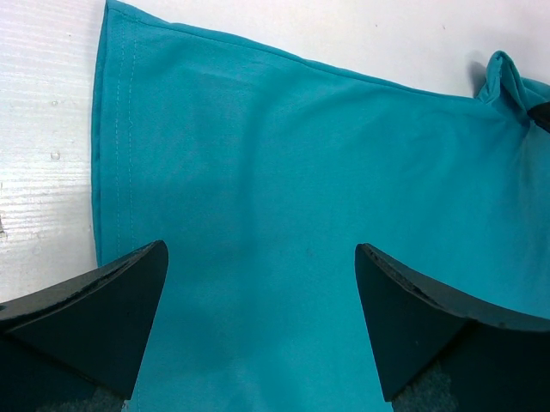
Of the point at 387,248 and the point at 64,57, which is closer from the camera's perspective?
the point at 64,57

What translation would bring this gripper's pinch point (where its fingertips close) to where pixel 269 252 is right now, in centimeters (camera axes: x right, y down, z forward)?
(0.2, 1.4, 9.5)

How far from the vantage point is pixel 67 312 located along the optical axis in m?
0.08

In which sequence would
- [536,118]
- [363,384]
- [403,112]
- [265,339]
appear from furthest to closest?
[536,118], [403,112], [363,384], [265,339]

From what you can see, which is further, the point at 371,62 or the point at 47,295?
the point at 371,62

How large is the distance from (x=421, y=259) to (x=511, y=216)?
0.17 m

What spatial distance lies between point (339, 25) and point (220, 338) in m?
0.27

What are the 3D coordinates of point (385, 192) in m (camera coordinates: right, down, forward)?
(0.100, -0.015, 0.300)

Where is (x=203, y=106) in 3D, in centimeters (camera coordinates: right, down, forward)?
(-4.6, -6.9, 22.4)

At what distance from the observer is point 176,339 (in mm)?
213

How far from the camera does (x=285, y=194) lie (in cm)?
25.2

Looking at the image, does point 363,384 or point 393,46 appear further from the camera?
point 393,46

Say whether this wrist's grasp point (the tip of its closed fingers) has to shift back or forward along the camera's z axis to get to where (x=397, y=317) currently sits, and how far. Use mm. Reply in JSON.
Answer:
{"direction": "back", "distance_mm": 49}

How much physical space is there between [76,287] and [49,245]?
11.5 centimetres

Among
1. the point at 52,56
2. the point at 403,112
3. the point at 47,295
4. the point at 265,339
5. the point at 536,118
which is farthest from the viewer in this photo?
the point at 536,118

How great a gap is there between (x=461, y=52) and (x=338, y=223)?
25.5 cm

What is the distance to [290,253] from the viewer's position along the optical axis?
0.25 meters

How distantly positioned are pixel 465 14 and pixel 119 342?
45.3 centimetres

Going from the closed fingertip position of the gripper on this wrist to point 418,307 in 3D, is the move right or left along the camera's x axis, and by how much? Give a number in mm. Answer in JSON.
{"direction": "right", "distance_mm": 42}

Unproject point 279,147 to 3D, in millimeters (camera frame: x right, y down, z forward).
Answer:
(5, -46, 251)

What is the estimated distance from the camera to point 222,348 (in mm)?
226

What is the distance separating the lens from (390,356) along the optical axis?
10.6cm

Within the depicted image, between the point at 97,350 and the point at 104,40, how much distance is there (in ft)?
0.60

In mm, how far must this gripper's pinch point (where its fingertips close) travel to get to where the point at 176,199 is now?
89

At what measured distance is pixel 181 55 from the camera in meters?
0.22

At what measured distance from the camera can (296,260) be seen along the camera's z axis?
255 millimetres

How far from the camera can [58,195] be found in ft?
0.61
